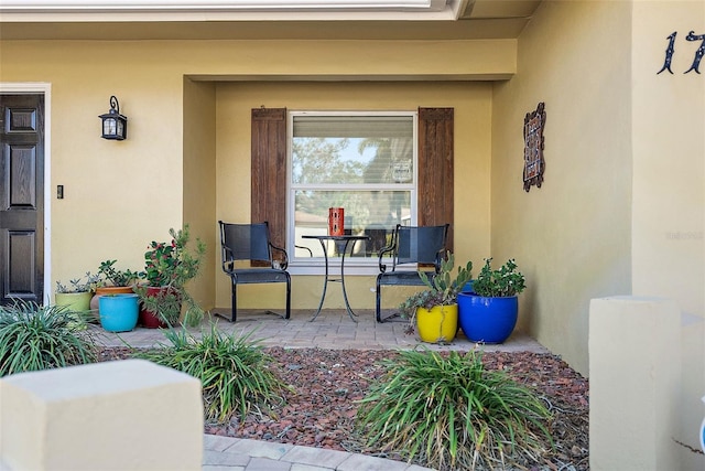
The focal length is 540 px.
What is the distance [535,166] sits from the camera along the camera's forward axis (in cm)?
368

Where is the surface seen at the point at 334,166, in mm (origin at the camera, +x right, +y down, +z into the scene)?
(-178, -678, 5262)

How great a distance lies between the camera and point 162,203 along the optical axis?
176 inches

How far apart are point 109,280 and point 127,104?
1.47 metres

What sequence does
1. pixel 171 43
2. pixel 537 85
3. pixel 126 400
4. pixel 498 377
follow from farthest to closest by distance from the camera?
pixel 171 43
pixel 537 85
pixel 498 377
pixel 126 400

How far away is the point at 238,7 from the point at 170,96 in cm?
106

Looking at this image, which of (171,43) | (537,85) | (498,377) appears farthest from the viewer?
(171,43)

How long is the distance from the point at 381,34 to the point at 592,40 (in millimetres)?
1882

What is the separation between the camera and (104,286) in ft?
14.2

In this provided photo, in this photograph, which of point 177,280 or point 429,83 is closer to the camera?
point 177,280

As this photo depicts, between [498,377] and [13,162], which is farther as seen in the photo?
[13,162]

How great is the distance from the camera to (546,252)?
3500mm

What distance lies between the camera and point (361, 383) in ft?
8.84

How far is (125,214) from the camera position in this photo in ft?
14.8

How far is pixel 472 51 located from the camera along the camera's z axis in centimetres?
439

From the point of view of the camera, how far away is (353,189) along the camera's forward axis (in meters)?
5.23

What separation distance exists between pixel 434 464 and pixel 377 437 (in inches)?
9.5

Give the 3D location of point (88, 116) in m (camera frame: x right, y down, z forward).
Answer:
(-2.20, -0.99, 4.50)

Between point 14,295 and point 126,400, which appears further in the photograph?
point 14,295

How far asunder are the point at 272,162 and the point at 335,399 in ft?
10.2

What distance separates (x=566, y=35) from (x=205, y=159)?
3.21m

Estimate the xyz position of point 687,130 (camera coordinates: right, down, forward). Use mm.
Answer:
(1461, -456, 2344)

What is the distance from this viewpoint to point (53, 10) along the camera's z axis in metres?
3.95
